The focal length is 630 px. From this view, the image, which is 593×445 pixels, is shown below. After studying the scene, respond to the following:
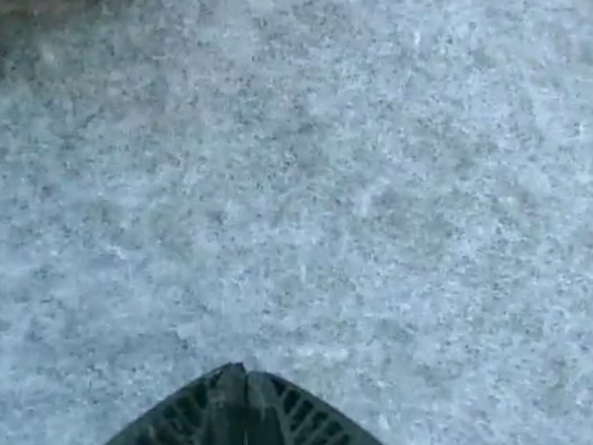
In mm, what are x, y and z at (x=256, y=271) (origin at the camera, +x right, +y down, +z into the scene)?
(-9, 11, 145)

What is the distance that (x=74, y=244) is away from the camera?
14.7cm

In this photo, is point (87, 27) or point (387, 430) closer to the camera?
point (387, 430)

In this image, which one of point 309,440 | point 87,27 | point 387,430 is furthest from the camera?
point 87,27

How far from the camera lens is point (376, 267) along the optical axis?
0.478ft

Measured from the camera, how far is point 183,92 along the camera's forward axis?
0.511 ft

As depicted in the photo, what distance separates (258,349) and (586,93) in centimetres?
10.1

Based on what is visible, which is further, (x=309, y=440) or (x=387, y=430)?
(x=387, y=430)

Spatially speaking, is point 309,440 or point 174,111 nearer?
point 309,440

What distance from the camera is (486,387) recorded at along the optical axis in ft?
0.459

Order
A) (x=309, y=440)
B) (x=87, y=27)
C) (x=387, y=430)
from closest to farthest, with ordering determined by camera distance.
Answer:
(x=309, y=440) → (x=387, y=430) → (x=87, y=27)

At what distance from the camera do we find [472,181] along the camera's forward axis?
0.151 metres

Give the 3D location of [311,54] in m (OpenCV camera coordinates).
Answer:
(0.004, -0.041, 0.158)

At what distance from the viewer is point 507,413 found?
0.139 m

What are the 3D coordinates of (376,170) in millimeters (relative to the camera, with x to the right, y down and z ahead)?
(19, -12, 151)

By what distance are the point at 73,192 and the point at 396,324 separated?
0.265 ft

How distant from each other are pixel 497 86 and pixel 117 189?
9.4cm

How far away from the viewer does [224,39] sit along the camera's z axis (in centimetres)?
15.9

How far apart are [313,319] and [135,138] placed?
0.197 feet

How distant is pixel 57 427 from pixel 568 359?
0.376 ft

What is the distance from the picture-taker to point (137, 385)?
0.140m

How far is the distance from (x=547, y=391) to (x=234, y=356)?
0.071 meters

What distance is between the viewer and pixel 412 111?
154 mm
